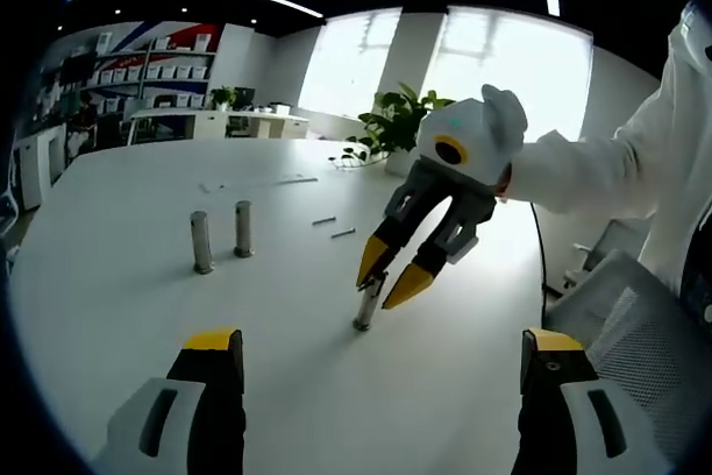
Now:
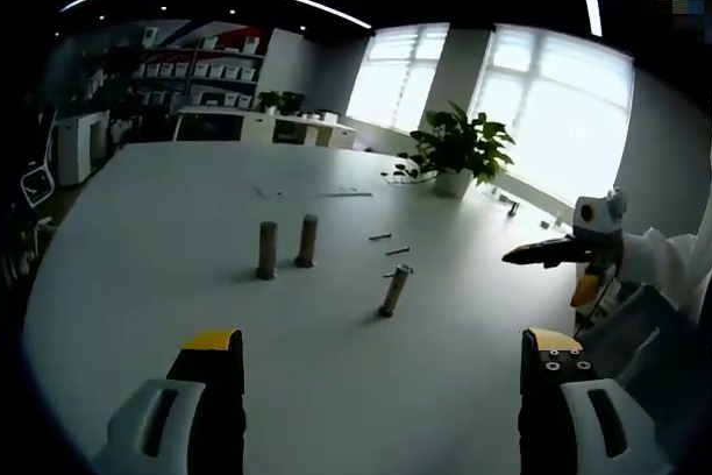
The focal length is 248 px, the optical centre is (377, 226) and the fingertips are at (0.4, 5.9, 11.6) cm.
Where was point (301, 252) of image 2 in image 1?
[239, 241]
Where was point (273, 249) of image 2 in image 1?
[206, 241]
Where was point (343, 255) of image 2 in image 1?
[286, 242]
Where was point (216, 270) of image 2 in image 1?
[157, 269]
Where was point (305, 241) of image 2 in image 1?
[240, 230]
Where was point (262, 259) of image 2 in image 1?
[196, 252]
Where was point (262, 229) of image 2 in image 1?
[192, 221]
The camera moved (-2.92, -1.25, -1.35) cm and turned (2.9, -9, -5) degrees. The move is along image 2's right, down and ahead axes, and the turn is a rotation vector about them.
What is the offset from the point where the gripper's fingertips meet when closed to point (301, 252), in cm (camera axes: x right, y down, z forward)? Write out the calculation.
Match in image 1: (239, 241)
Lens distortion: too large to triangulate
Depth by eye ≈ 29.9 cm
Right of the camera ≈ -9.4 cm
Down from the camera ≈ 3.1 cm
From the fingertips = (right, down, depth) - fingertips = (-9.4, 3.1, 29.9) - (0.4, 5.9, 11.6) = (-9.8, -2.8, 18.3) cm
Would closing now pinch that exact spot? no
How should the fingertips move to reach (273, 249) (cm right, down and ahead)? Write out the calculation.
Match in image 1: (206, 241)
Lens distortion: too large to triangulate
Depth by eye ≈ 25.2 cm
Right of the camera ≈ -11.3 cm
Down from the camera ≈ 2.5 cm
From the fingertips = (right, down, depth) - fingertips = (-11.3, 2.5, 25.2) - (0.4, 5.9, 11.6) = (-11.7, -3.4, 13.6) cm
Would closing now pinch that exact spot? no
